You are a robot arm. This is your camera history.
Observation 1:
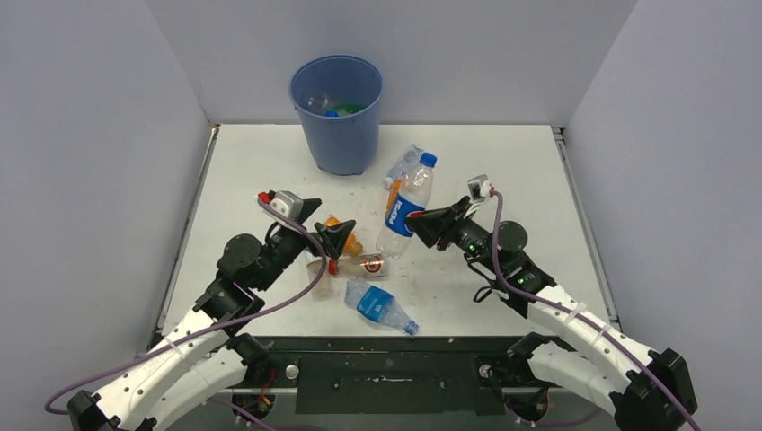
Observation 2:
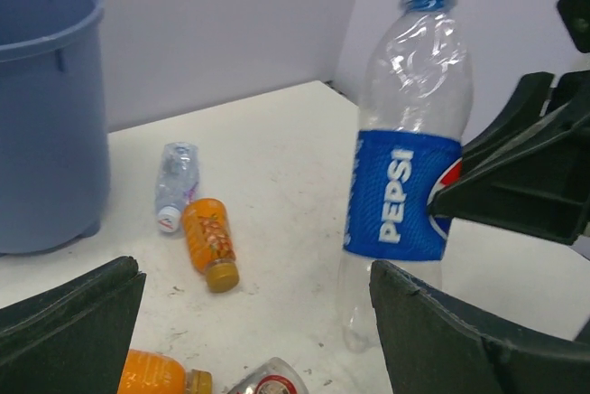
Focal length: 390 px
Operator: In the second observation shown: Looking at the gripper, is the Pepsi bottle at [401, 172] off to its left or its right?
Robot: right
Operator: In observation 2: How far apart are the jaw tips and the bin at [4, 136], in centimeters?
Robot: approx. 31.5cm
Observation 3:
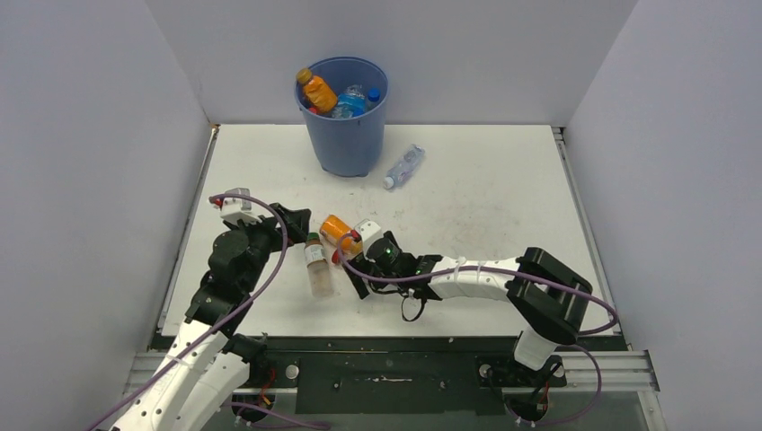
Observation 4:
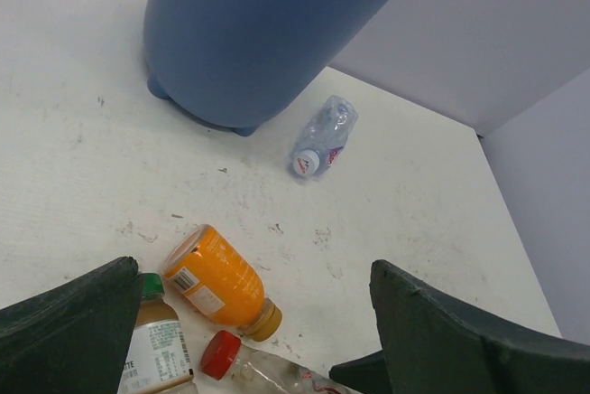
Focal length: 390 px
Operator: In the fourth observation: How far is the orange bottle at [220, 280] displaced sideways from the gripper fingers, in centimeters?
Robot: 3.5cm left
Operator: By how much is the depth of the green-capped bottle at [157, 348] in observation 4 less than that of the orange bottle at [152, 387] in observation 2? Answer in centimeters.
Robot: 5.1cm
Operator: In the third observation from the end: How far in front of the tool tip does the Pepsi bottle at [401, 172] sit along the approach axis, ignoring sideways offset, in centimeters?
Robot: approx. 8.2cm
